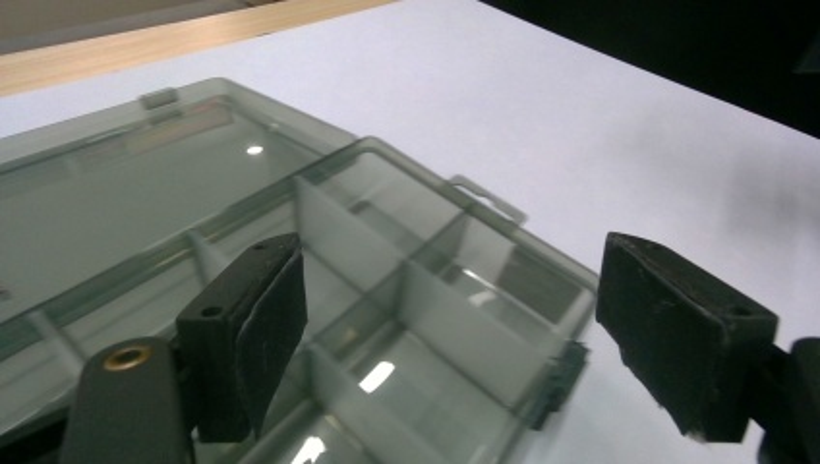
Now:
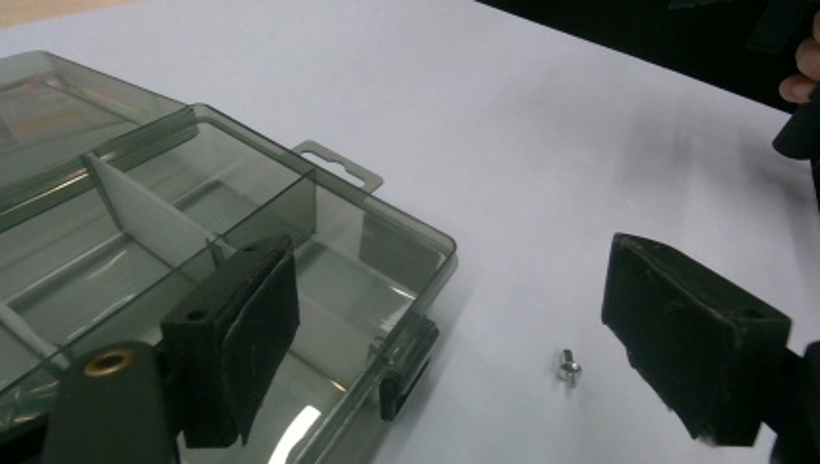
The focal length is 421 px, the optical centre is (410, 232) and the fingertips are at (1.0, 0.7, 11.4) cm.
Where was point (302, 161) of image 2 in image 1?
[460, 194]
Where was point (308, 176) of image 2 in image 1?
[466, 209]
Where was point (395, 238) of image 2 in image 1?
[540, 270]
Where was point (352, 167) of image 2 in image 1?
[499, 202]
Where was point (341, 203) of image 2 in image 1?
[492, 234]
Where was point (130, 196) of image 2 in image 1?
[330, 217]
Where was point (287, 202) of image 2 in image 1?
[452, 230]
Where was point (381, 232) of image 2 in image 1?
[527, 263]
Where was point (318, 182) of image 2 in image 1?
[474, 214]
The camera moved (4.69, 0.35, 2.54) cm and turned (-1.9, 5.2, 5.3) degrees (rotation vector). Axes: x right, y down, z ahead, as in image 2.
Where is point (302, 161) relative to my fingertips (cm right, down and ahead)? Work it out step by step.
In image 1: (460, 194)
Lens distortion: small
Corrected for the turn = (460, 194) rotated by (1.9, -5.2, -5.3) degrees = (417, 177)
Shift in x = 417 − 302 = 115 px
Pixels from centre = 417 − 410 = 7 px
Depth = (focal length × move right − pixels from centre × move ahead) / shift = (421 × 4.69 − 7 × 2.54) / 115 = (1974.49 − 17.78) / 115 = 1956.71 / 115 = 17.0 cm
Right of the camera = (x − centre x) × depth / focal length = (302 − 410) × 17.0 / 421 = -4.4 cm
Down from the camera = (y − centre y) × depth / focal length = (161 − 232) × 17.0 / 421 = -2.9 cm
From the fingertips = (right, down, depth) − fingertips = (-4.4, -2.9, 17.0) − (1.0, 0.7, 11.4) = (-5.4, -3.6, 5.6) cm
Between the fingers? no
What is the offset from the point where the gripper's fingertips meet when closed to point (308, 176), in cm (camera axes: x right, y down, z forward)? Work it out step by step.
In image 1: (466, 209)
Lens distortion: small
Corrected for the turn = (466, 209) rotated by (1.9, -5.2, -5.3) degrees = (425, 192)
Shift in x = 425 − 308 = 117 px
Pixels from centre = 425 − 410 = 15 px
Depth = (focal length × move right − pixels from centre × move ahead) / shift = (421 × 4.69 − 15 × 2.54) / 117 = (1974.49 − 38.1) / 117 = 1936.39 / 117 = 16.6 cm
Right of the camera = (x − centre x) × depth / focal length = (308 − 410) × 16.6 / 421 = -4.0 cm
Down from the camera = (y − centre y) × depth / focal length = (176 − 232) × 16.6 / 421 = -2.2 cm
From the fingertips = (right, down, depth) − fingertips = (-4.0, -2.2, 16.6) − (1.0, 0.7, 11.4) = (-5.0, -2.9, 5.2) cm
Between the fingers? no
